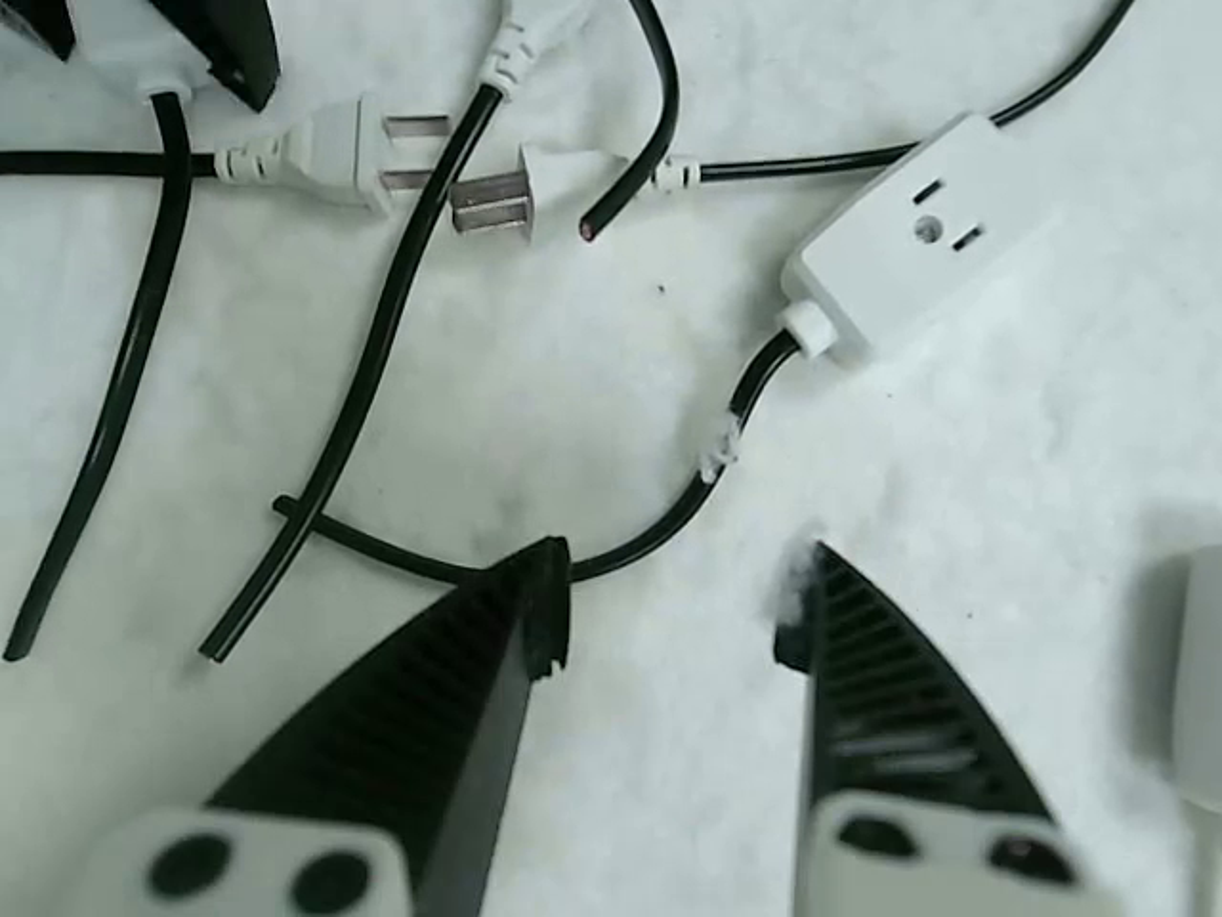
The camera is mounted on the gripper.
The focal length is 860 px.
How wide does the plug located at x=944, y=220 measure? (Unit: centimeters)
The plug located at x=944, y=220: about 2.9 cm.

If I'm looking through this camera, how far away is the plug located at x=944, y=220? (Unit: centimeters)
Depth: 17.2 cm.

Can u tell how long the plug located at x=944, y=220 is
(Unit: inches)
Approximately 2.3 in.

